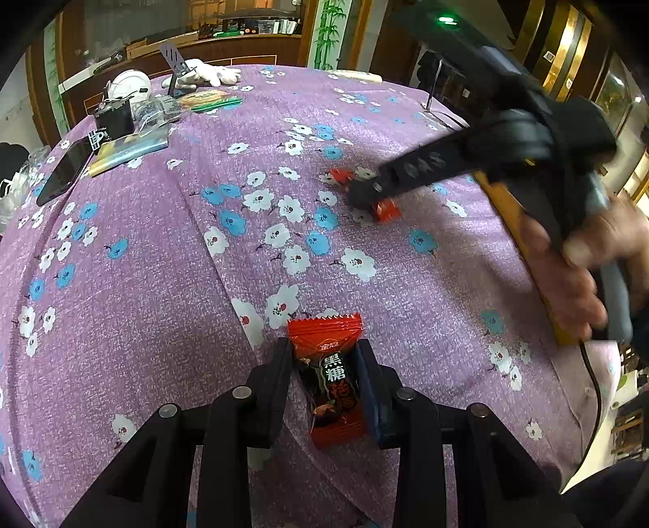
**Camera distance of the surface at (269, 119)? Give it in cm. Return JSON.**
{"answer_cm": 26.2}

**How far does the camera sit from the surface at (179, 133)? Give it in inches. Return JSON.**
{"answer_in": 8.9}

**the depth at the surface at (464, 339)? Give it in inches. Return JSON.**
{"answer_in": 5.7}

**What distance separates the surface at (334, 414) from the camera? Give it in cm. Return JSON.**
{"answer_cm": 10.2}

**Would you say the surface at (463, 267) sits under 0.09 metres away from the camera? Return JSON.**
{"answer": false}

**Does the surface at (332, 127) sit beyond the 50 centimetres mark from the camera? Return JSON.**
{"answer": false}

